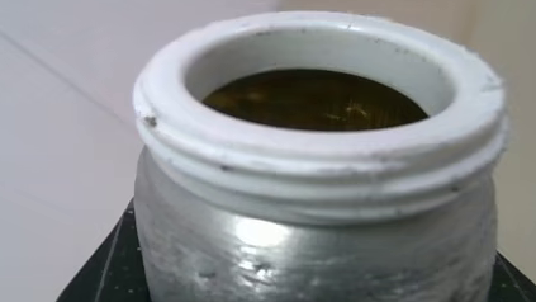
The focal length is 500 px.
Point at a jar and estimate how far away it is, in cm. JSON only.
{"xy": [350, 239], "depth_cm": 5.4}
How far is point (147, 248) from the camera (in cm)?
6.3
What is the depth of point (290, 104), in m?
0.073
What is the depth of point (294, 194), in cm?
5.2
